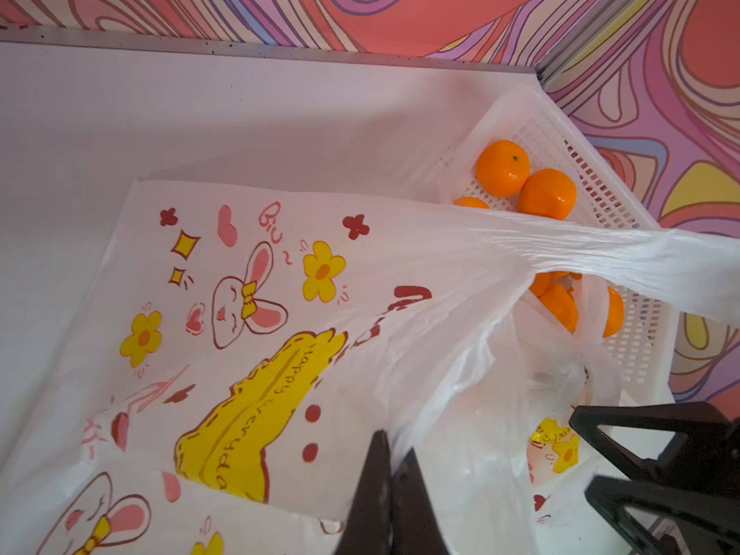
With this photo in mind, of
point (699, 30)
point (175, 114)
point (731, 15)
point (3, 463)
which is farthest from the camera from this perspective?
point (699, 30)

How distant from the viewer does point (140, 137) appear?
329 mm

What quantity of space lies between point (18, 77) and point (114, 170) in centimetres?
11.1

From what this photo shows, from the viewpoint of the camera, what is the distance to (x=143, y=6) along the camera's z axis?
0.351 metres

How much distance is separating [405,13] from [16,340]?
545mm

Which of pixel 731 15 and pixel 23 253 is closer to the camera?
pixel 23 253

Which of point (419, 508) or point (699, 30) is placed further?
point (699, 30)

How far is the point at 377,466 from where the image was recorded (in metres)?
0.079

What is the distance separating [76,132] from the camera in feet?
1.016

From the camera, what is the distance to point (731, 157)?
0.454 metres

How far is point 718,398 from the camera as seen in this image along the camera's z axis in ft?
1.729

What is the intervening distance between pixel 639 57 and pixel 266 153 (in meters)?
0.639

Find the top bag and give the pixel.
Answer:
(270, 291)

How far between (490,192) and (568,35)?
393mm

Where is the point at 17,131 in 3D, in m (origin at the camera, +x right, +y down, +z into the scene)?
(-0.304, -0.119, 0.296)

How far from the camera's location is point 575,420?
0.696ft

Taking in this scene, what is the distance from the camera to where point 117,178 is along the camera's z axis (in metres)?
0.312

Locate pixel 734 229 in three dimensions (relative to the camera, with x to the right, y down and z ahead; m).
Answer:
(0.554, -0.068, 0.466)
